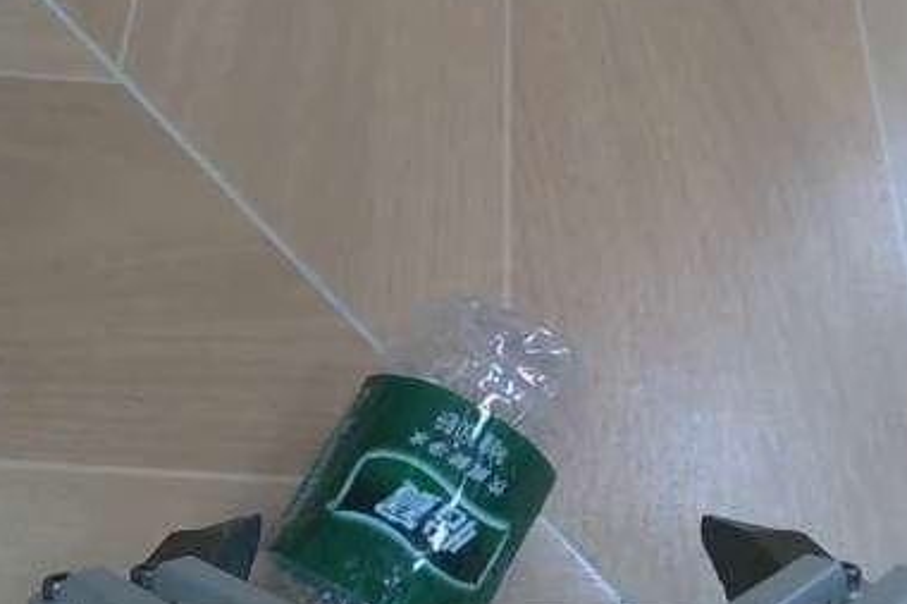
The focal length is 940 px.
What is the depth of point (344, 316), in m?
0.307
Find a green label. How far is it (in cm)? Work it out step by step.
Position in the image: (414, 509)
Edge pixels: (323, 455), (512, 557)
Size in pixels = sqrt((512 - 323)^2 + (557 - 455)^2) = 215 px
Actual size: about 5.4 cm
Distance = focal length * actual size / size in pixels = 940 * 5.4 / 215 = 23.6 cm
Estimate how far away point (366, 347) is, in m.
0.302
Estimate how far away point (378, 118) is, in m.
0.338
